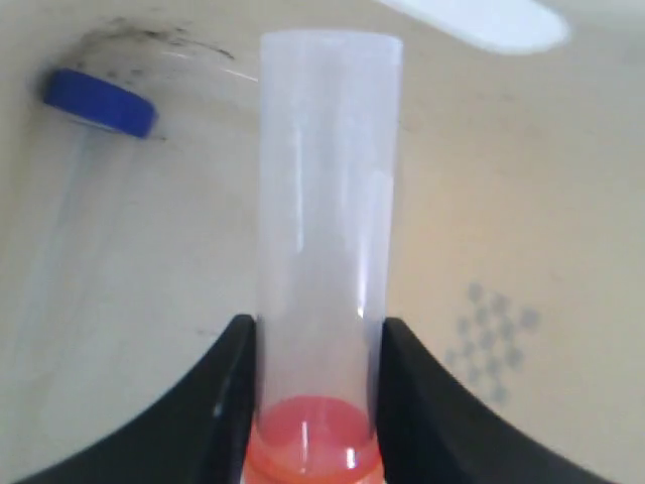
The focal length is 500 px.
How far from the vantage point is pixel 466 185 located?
24.5 centimetres

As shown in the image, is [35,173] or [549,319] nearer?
[35,173]

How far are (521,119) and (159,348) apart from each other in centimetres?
20.3

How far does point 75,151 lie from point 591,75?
9.65 inches

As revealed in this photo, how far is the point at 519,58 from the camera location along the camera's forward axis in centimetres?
24.4

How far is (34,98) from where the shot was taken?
0.611 feet

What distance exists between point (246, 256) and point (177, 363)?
0.06 m

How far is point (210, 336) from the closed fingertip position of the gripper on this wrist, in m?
0.12

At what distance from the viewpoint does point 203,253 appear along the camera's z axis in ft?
0.71

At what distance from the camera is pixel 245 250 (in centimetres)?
22.0

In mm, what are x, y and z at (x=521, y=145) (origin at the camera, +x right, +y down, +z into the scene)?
(101, -38, 251)

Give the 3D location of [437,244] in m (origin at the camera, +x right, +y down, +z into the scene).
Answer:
(0.057, 0.011, 0.245)

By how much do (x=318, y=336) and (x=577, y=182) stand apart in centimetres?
21.5

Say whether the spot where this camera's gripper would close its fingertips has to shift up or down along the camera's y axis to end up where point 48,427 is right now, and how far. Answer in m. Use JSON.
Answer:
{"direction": "down", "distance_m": 0.054}

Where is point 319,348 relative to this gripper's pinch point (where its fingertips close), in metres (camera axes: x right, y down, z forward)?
(0.000, -0.007, -0.021)

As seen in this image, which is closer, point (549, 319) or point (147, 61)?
point (147, 61)

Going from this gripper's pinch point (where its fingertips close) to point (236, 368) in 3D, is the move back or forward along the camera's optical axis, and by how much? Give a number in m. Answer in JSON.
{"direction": "back", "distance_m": 0.030}

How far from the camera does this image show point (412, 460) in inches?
2.50

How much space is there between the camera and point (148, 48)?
0.639 ft

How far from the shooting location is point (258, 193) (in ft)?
0.71

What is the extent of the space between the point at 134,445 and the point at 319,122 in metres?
0.06

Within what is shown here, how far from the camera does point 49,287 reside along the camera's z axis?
0.20m

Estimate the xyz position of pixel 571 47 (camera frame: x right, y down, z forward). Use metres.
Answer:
(0.125, -0.087, 0.250)

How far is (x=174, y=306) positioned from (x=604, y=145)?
0.754ft
